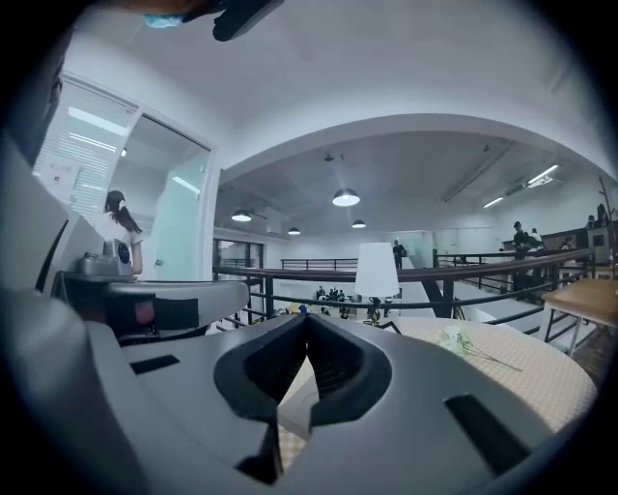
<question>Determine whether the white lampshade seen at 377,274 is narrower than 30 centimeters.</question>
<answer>yes</answer>
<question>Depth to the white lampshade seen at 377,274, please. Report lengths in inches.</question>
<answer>16.6</answer>
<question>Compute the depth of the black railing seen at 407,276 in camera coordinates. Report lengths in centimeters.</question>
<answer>76.4</answer>
